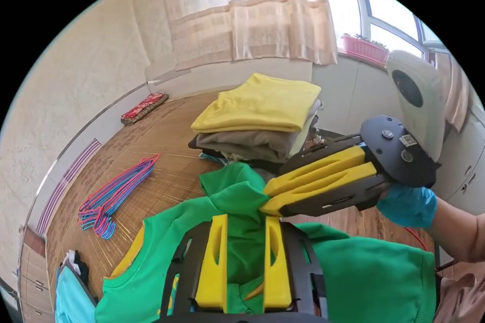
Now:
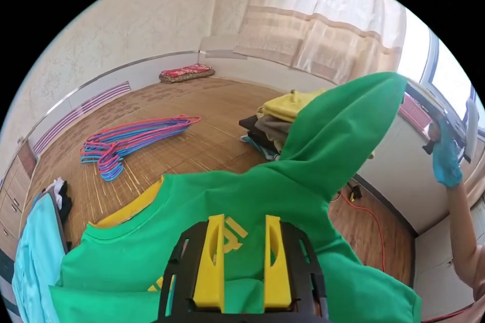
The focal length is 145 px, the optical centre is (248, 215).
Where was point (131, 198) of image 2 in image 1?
[128, 246]
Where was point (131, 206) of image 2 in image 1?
[129, 253]
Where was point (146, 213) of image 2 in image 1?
[141, 256]
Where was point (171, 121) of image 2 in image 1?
[139, 167]
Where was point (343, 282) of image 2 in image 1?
hidden
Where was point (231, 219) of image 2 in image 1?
hidden
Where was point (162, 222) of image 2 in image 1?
[153, 258]
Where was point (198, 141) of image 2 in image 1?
[165, 175]
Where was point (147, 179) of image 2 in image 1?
[135, 227]
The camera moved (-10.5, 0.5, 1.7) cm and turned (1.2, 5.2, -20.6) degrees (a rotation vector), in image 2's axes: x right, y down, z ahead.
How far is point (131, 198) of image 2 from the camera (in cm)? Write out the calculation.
Match in image 1: (128, 246)
Lens distortion: too large to triangulate
Depth by eye ≈ 26.7 cm
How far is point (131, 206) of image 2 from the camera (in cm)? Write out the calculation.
Match in image 1: (129, 253)
Lens distortion: too large to triangulate
Depth by eye ≈ 24.6 cm
